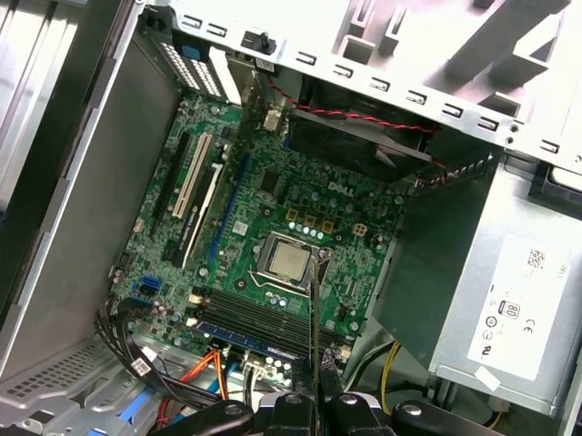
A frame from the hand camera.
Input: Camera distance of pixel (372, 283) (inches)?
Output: 14.0 in
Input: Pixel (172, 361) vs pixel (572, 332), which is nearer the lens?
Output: pixel (572, 332)
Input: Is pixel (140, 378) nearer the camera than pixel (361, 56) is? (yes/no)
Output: yes
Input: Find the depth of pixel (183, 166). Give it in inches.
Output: 13.9 in
